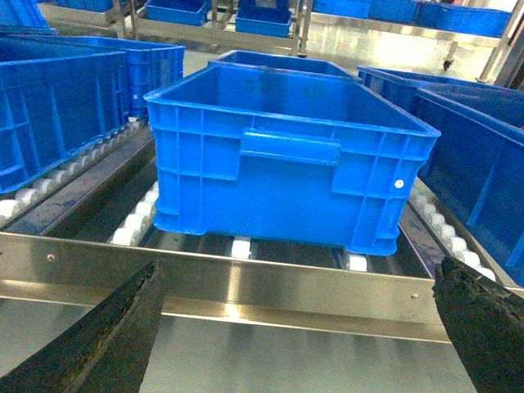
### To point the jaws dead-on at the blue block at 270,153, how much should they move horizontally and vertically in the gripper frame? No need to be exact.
Left: 0.01 m / down: 0.05 m.

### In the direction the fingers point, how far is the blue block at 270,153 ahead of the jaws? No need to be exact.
Roughly 0.24 m.

